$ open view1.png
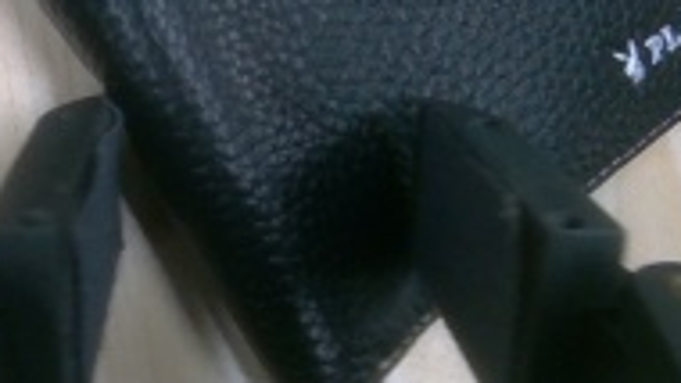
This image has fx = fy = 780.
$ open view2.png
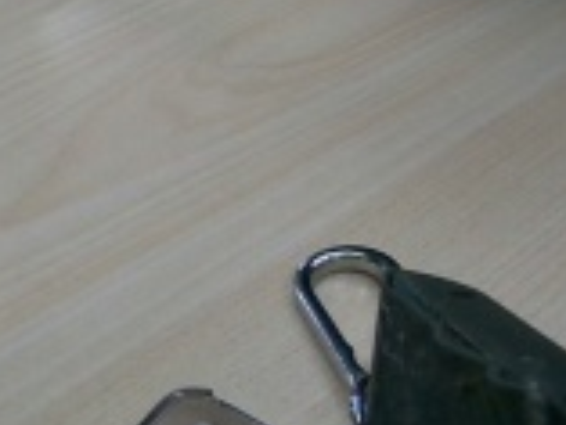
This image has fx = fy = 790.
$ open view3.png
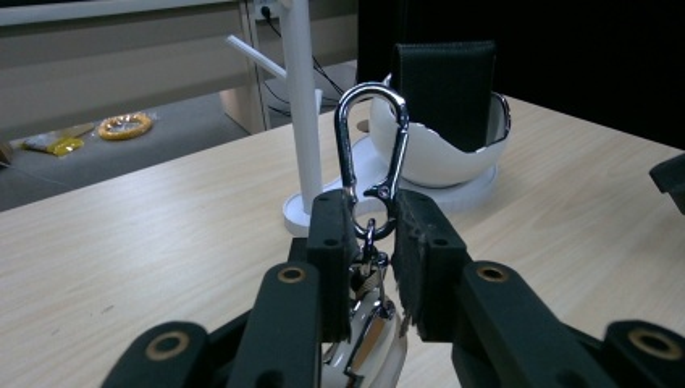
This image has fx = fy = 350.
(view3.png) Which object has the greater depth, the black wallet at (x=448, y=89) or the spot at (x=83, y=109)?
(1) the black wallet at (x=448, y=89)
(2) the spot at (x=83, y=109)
2
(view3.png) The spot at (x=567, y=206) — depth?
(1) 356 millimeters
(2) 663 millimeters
1
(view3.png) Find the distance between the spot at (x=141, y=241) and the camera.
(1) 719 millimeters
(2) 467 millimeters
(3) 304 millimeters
3
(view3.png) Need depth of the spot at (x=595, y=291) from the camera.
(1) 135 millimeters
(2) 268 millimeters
2
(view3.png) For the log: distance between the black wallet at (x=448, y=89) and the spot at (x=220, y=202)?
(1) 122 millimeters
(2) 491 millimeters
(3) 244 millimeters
3
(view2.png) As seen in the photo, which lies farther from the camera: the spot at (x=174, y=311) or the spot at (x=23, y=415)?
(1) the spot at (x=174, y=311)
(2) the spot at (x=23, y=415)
1
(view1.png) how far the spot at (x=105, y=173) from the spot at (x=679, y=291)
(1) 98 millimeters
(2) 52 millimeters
2
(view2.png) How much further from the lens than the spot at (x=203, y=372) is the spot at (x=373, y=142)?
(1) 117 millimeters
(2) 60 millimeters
2
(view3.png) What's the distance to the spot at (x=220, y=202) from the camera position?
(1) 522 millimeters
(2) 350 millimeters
2
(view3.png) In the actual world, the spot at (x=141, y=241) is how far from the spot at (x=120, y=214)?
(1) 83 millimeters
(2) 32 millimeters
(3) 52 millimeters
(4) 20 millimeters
3
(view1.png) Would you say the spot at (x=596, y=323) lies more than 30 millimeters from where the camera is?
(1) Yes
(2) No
1
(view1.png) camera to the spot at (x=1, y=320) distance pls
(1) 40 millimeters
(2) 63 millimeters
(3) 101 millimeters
2
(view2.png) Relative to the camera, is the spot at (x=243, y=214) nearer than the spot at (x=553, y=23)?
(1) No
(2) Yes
2
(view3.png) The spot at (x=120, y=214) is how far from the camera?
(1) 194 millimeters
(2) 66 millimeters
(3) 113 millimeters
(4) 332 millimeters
4
